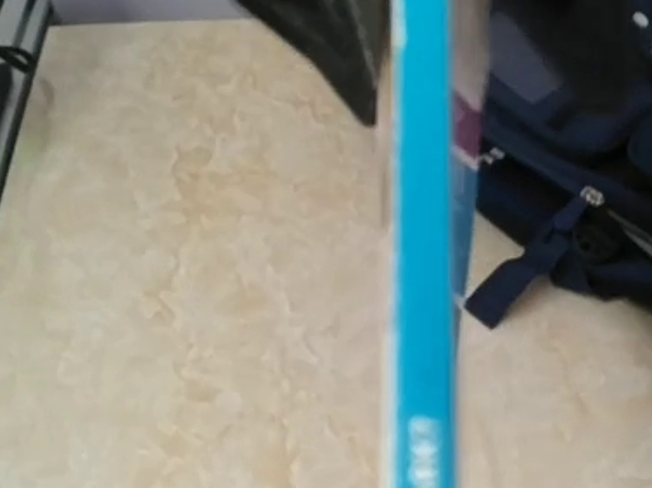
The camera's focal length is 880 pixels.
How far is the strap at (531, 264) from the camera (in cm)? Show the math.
Real span: about 9.2 cm
Edges: (475, 316), (578, 221)
Apparent span = sqrt((578 - 475)^2 + (316 - 221)^2) = 140 px
Distance from the camera = focal length * real span / apparent span = 880 * 9.2 / 140 = 57.8 cm
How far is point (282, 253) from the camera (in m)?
0.563
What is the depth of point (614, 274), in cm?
55.0
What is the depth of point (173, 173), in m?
0.601
